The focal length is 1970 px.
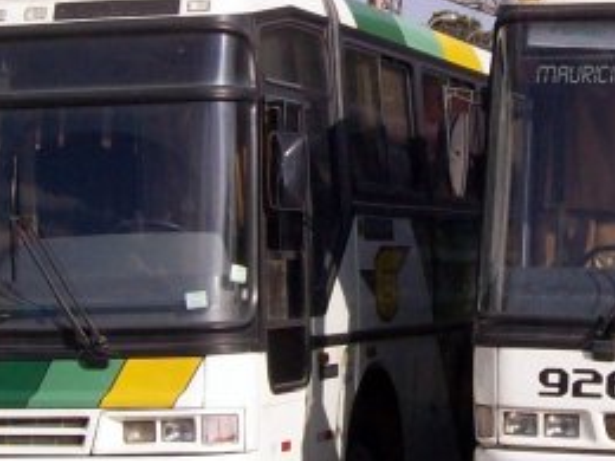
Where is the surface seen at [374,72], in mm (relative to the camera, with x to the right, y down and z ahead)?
(400, -941, 11674)

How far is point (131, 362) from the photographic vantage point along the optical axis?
30.1ft

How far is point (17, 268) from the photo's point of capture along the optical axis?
9423mm

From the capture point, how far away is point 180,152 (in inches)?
367

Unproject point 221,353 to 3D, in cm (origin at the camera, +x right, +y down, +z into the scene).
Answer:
(-40, 56, 913)

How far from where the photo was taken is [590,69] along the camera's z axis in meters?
9.16

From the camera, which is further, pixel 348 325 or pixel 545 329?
pixel 348 325

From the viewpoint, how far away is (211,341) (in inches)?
359

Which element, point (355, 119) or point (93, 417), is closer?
point (93, 417)

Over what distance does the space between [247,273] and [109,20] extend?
55.9 inches

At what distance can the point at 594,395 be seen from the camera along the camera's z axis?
28.8ft

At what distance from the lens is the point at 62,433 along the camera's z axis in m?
9.30

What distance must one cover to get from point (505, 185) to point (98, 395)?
2120 mm

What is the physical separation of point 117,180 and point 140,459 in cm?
131

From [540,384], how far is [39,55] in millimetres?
2910

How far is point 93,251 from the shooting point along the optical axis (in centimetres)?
933

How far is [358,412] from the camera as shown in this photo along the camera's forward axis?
432 inches

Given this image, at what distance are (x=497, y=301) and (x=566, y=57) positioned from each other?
1.20 m

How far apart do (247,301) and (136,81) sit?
119cm

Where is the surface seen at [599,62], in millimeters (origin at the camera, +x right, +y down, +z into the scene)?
(1367, -785, 9157)

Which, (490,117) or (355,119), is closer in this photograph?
(490,117)
